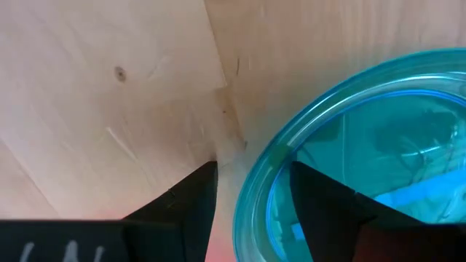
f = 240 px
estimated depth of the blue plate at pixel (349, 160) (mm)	113
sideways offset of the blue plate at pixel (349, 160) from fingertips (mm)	45 right
